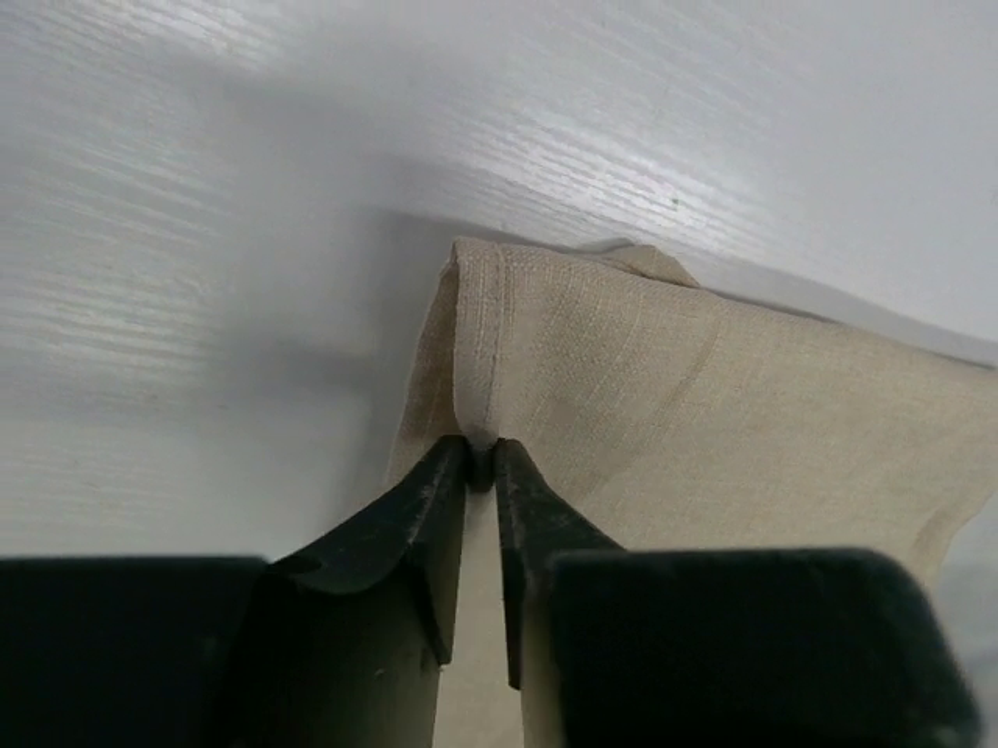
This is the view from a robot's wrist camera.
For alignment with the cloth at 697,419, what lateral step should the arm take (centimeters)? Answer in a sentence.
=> The horizontal offset in the image from the tool tip to the cloth at 697,419 is 6.6 cm to the right.
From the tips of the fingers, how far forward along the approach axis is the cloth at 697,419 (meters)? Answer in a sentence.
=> The fingertips would draw even with the cloth at 697,419 after a forward move of 0.028 m.
